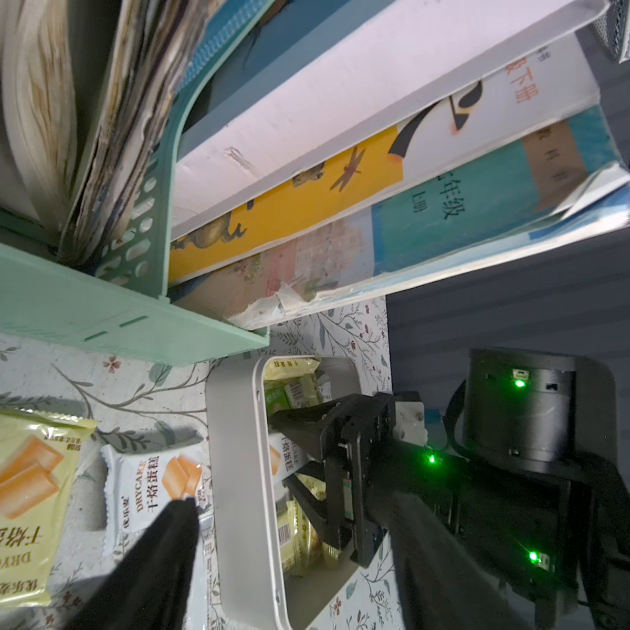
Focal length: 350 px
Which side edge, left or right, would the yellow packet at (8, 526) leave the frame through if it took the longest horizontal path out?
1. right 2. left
1
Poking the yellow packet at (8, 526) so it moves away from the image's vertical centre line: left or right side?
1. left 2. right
2
